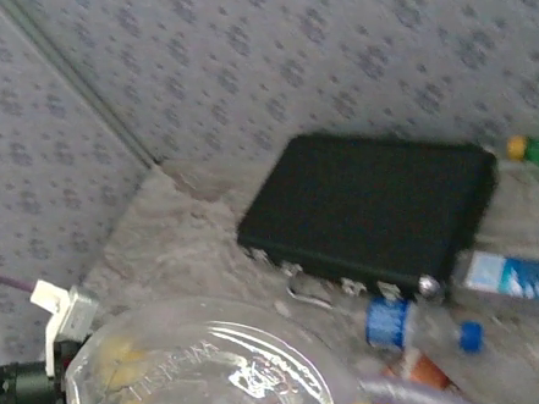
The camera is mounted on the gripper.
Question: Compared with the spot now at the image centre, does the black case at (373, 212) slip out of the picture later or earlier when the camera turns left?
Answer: Earlier.

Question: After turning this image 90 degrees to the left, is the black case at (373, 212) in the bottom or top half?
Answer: Top.

